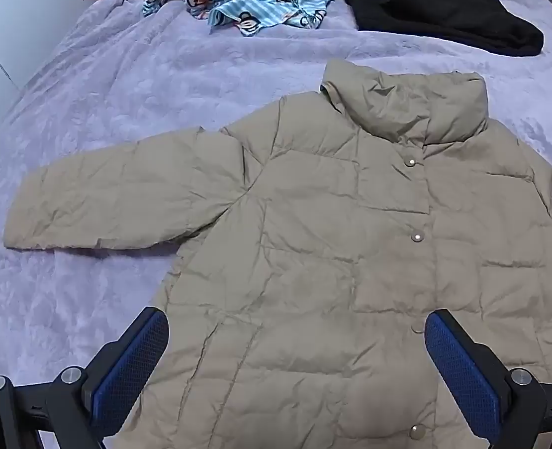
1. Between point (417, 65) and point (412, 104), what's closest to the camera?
Point (412, 104)
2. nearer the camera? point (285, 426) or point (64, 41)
Point (285, 426)
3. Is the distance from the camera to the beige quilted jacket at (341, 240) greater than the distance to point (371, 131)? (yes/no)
No
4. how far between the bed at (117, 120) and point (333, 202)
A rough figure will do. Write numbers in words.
Sixteen inches
